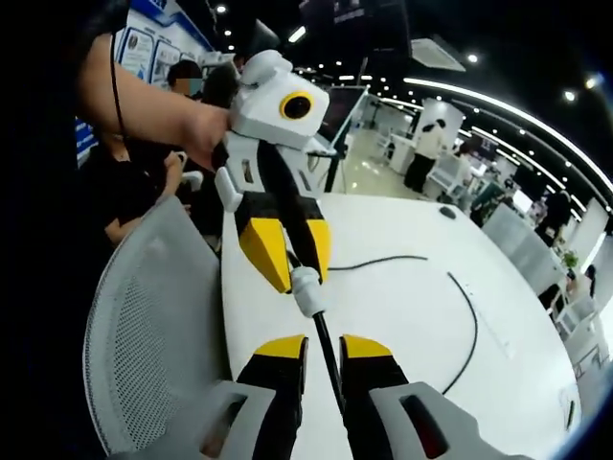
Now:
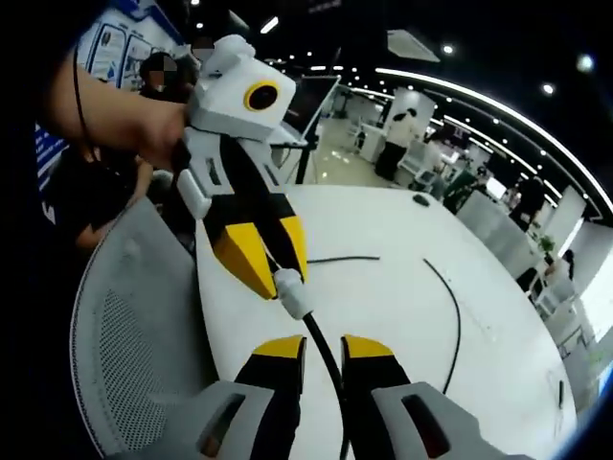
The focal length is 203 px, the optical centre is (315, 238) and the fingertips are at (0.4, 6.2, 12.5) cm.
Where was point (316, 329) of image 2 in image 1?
[324, 329]
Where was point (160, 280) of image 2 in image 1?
[184, 276]
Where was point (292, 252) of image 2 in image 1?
[314, 252]
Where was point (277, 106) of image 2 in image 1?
[311, 117]
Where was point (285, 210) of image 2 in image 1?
[313, 212]
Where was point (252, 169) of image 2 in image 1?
[286, 173]
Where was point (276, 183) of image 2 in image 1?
[308, 188]
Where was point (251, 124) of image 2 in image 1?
[286, 131]
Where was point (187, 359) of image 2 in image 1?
[202, 355]
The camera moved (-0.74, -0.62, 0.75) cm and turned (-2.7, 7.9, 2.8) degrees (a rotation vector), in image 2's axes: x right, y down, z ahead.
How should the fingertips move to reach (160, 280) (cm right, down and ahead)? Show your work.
In image 1: (184, 276)
Lens distortion: too large to triangulate
Depth: about 21.7 cm
Right of the camera: about -21.6 cm
Down from the camera: about 5.8 cm
Offset = (right, down, depth) - fingertips = (-21.6, 5.8, 21.7) - (0.4, 6.2, 12.5) = (-22.0, -0.4, 9.2) cm
If I closed now, would that point be between the fingertips? no
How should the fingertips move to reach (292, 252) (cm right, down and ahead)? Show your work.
In image 1: (314, 252)
Lens distortion: small
Corrected for the turn = (314, 252) rotated by (2.7, -7.9, -2.8) degrees = (286, 243)
Shift in y = 243 - 252 = -9 px, too small to triangulate
Depth: about 13.1 cm
Right of the camera = (x - centre x) * depth / focal length = (292 - 315) * 13.1 / 203 = -1.5 cm
Down from the camera = (y - centre y) * depth / focal length = (252 - 238) * 13.1 / 203 = 0.9 cm
Offset = (right, down, depth) - fingertips = (-1.5, 0.9, 13.1) - (0.4, 6.2, 12.5) = (-1.9, -5.3, 0.6) cm
If I closed now, would that point be between the fingertips? no
